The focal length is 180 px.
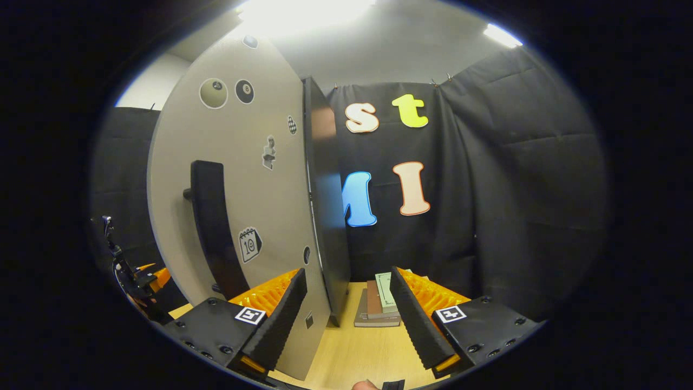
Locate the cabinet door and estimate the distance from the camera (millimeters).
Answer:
(238,179), 171 millimeters

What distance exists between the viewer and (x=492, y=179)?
57.7 centimetres

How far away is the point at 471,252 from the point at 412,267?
354mm

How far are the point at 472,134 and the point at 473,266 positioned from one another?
796mm

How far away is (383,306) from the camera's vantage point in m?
0.428

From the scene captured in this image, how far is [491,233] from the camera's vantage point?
585mm

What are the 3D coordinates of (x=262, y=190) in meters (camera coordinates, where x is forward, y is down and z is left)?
(0.219, -0.013, 0.118)

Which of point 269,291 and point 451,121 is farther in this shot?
point 451,121

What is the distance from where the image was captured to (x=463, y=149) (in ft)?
2.438

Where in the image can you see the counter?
(363,352)

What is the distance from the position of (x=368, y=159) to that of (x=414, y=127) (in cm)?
35.3

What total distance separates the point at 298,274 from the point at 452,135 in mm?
1012

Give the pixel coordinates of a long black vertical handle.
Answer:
(214, 233)

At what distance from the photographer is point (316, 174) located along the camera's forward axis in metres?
0.395

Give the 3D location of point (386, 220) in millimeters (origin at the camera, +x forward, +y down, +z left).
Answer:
(846, 123, -197)

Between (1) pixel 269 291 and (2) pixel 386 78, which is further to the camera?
(2) pixel 386 78

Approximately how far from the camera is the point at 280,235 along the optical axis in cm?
25.4

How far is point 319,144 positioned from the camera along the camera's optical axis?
1.440 ft

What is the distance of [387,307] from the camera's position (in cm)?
42.2

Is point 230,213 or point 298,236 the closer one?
point 230,213
